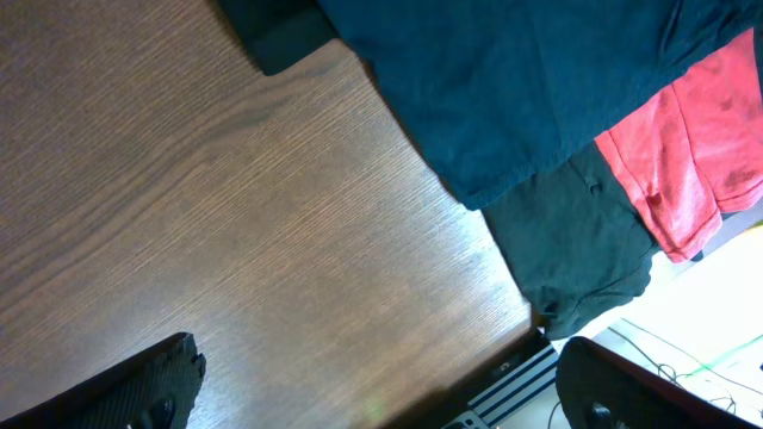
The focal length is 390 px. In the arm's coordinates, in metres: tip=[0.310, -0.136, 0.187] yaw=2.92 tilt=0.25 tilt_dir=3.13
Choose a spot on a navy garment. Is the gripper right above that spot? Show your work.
Navy garment: at (513, 76)
Spot straight below the gripper: (312, 162)
Gap right in the picture ≈ 0.135 m
Gap up in the picture ≈ 0.057 m
Picture right, in the arm's axes = (cos(yaw), sin(yaw)) = (cos(2.92), sin(2.92)) = (-0.976, 0.220)
Picture up, in the arm's axes = (-sin(yaw), cos(yaw)) = (-0.220, -0.976)
Move = gap right * picture right + gap up * picture up = 0.135 * (-0.976, 0.220) + 0.057 * (-0.220, -0.976) = (-0.144, -0.026) m
Goal = tip + move = (0.310, -0.136) + (-0.144, -0.026) = (0.166, -0.162) m
Distance to move = sqrt((-0.144)^2 + (-0.026)^2) = 0.146 m
Lined up (within 0.02 m)? 0.146 >= 0.02, so no
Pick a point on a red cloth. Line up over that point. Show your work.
Red cloth: at (682, 149)
Spot straight below the gripper: (312, 162)
Gap right in the picture ≈ 0.299 m
Gap up in the picture ≈ 0.001 m
Picture right, in the arm's axes = (cos(yaw), sin(yaw)) = (cos(2.92), sin(2.92)) = (-0.976, 0.220)
Picture up, in the arm's axes = (-sin(yaw), cos(yaw)) = (-0.220, -0.976)
Move = gap right * picture right + gap up * picture up = 0.299 * (-0.976, 0.220) + 0.001 * (-0.220, -0.976) = (-0.292, 0.065) m
Goal = tip + move = (0.310, -0.136) + (-0.292, 0.065) = (0.018, -0.071) m
Distance to move = sqrt((-0.292)^2 + 0.065^2) = 0.299 m
Lined up before the move (within 0.02 m)? 0.299 >= 0.02, so no
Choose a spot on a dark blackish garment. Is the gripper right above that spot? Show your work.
Dark blackish garment: at (578, 248)
Spot straight below the gripper: (312, 162)
Gap right in the picture ≈ 0.228 m
Gap up in the picture ≈ -0.087 m
Picture right, in the arm's axes = (cos(yaw), sin(yaw)) = (cos(2.92), sin(2.92)) = (-0.976, 0.220)
Picture up, in the arm's axes = (-sin(yaw), cos(yaw)) = (-0.220, -0.976)
Move = gap right * picture right + gap up * picture up = 0.228 * (-0.976, 0.220) + (-0.087) * (-0.220, -0.976) = (-0.203, 0.135) m
Goal = tip + move = (0.310, -0.136) + (-0.203, 0.135) = (0.107, -0.001) m
Distance to move = sqrt((-0.203)^2 + 0.135^2) = 0.244 m
Lined up (within 0.02 m)? 0.244 >= 0.02, so no
